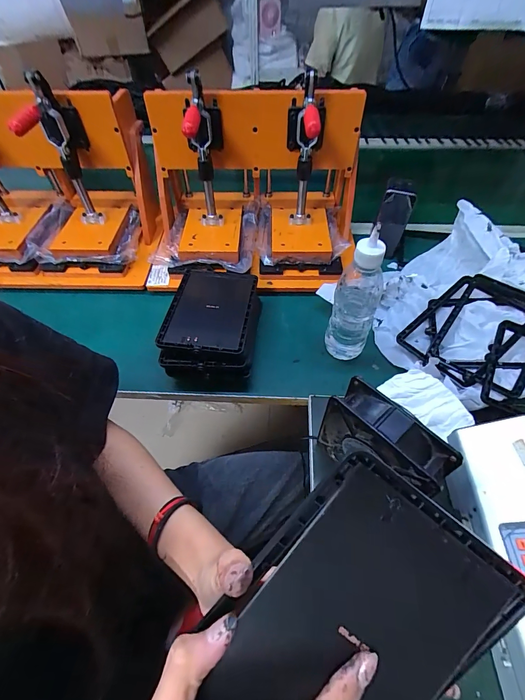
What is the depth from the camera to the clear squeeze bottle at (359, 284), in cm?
44.8
